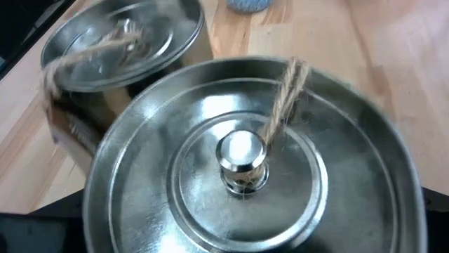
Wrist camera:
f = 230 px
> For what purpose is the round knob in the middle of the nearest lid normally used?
Lifting the lid
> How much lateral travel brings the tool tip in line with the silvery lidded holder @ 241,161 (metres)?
Maybe 0.004 m left.
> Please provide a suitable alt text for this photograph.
Two shiny metal containers with knobbed lids and pieces of twine stand on a wooden surface.
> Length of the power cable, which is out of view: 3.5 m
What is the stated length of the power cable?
3.5 m
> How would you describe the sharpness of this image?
The image is somewhat soft and slightly blurred.
